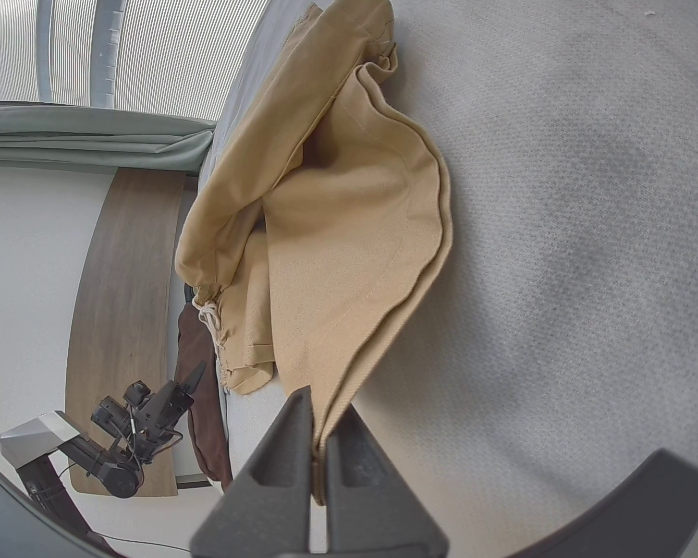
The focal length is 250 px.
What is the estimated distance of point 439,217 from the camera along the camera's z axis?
86 millimetres

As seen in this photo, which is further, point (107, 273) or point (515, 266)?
point (107, 273)

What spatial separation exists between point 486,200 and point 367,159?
5.9 cm

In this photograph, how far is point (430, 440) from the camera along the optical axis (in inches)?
3.62

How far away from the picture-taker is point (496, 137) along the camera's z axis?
7.5cm

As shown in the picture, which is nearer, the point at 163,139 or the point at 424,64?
the point at 424,64

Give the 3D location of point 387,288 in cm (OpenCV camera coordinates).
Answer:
(1.4, 0.4, 9.3)

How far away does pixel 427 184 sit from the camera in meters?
0.091

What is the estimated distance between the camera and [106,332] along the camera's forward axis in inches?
25.98

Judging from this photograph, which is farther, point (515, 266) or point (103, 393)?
point (103, 393)

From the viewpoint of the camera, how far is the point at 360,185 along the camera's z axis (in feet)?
0.383

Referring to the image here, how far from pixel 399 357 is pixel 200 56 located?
1309 millimetres

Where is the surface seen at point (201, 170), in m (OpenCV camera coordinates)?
(-0.735, -0.542, 1.040)

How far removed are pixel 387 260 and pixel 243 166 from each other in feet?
0.344

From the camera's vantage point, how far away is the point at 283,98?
0.107 metres

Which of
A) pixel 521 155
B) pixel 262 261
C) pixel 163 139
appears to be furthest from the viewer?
pixel 163 139

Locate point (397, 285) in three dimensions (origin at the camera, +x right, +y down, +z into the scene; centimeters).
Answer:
(1.7, 0.3, 8.8)

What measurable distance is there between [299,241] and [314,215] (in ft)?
0.062

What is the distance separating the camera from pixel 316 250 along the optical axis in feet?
0.446

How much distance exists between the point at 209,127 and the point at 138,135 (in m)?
0.355

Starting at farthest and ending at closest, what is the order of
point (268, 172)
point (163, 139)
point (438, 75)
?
point (163, 139), point (268, 172), point (438, 75)

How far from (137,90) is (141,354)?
115.9 cm

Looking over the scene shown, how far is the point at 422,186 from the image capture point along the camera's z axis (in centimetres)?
9.3
